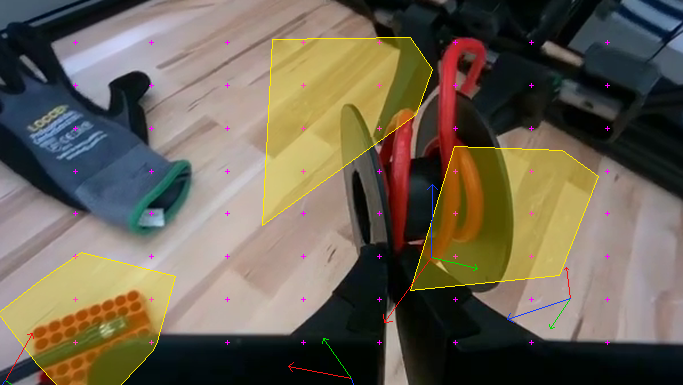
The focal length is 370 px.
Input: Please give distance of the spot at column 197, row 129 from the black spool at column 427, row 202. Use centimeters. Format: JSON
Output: {"value_cm": 31}
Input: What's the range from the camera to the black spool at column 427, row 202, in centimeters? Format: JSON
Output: {"value_cm": 12}
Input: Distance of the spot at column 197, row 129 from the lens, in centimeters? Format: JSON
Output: {"value_cm": 37}
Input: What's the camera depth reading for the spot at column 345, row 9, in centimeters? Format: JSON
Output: {"value_cm": 53}
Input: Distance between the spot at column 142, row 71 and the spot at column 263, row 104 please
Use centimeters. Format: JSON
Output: {"value_cm": 12}
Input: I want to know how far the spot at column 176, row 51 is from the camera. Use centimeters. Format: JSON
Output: {"value_cm": 42}
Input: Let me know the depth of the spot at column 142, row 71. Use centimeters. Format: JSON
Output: {"value_cm": 37}
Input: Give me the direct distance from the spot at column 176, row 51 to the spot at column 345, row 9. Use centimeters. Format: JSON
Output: {"value_cm": 24}
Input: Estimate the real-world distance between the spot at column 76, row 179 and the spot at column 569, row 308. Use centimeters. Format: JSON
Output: {"value_cm": 44}
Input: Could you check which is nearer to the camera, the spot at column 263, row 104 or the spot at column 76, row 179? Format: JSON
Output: {"value": "spot at column 76, row 179"}
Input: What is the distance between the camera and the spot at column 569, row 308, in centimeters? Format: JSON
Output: {"value_cm": 33}
